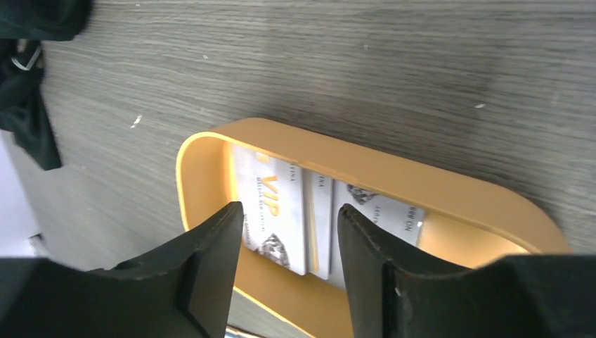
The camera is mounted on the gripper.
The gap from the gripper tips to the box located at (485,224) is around 8.3 cm.
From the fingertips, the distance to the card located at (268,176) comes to 2.9 cm.
